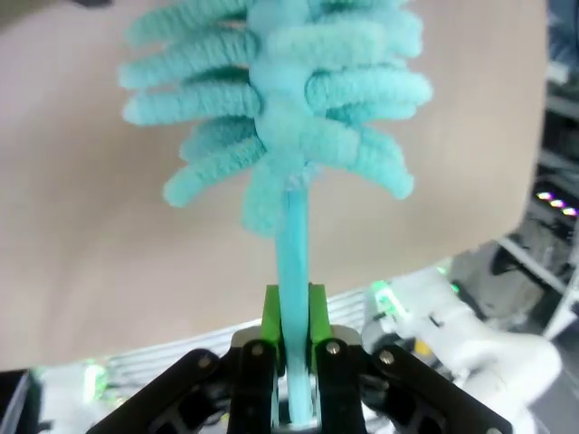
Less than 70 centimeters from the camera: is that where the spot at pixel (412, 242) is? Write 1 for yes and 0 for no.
1
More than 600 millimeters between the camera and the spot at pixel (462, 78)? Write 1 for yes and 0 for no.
0
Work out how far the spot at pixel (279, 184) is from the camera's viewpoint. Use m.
0.088 meters
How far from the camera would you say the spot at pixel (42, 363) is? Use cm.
38.8 centimeters
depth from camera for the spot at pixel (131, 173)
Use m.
0.305 meters
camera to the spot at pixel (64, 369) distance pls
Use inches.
20.7 inches
